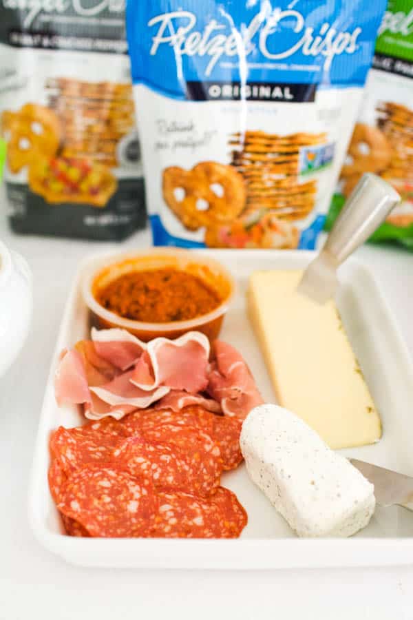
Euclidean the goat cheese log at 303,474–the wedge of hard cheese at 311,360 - 11 centimetres
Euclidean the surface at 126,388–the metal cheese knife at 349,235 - 17 centimetres
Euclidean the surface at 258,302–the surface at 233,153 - 11 centimetres
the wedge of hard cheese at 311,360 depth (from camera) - 57 centimetres
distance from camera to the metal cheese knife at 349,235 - 58 centimetres
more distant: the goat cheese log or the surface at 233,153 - The surface at 233,153
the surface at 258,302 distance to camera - 60 centimetres
